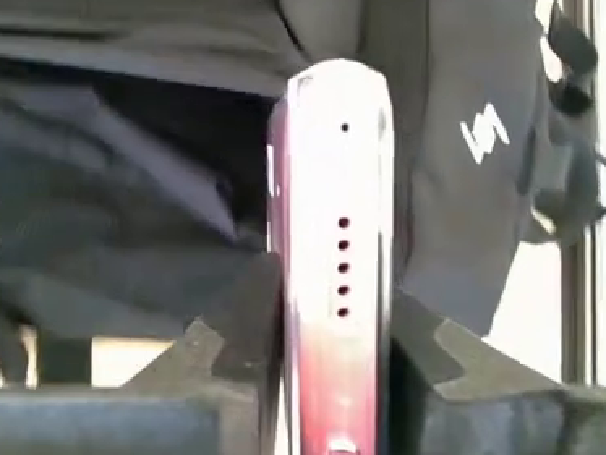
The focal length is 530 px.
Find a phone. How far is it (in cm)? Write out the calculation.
Position in the image: (331, 125)
Endpoints: (282, 270), (389, 270)
Apparent size = 389 − 282 = 107 px
True size ≈ 1.4 cm
Depth = focal length × true size / apparent size = 530 × 1.4 / 107 = 6.9 cm
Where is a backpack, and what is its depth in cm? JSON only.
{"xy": [21, 54], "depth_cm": 21.1}
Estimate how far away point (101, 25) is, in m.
0.220
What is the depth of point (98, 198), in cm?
24.1
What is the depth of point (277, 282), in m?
0.089
